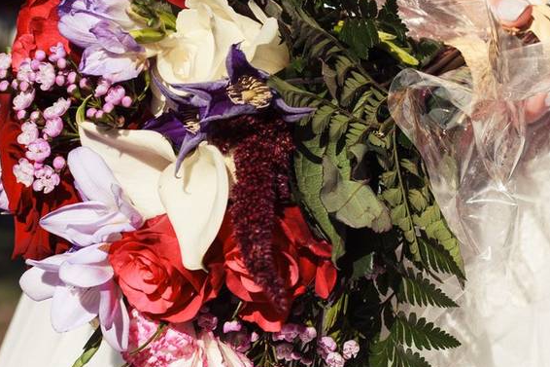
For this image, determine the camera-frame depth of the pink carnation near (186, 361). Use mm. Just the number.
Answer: 633
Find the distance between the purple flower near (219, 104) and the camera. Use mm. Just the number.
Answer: 606
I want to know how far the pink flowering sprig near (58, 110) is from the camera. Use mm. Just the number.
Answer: 634
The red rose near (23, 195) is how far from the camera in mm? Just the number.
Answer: 653
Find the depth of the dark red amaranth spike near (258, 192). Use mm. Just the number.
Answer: 590
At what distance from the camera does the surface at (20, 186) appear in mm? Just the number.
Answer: 652
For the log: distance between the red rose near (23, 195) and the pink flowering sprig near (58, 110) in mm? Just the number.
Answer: 48
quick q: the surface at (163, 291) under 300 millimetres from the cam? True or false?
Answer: false
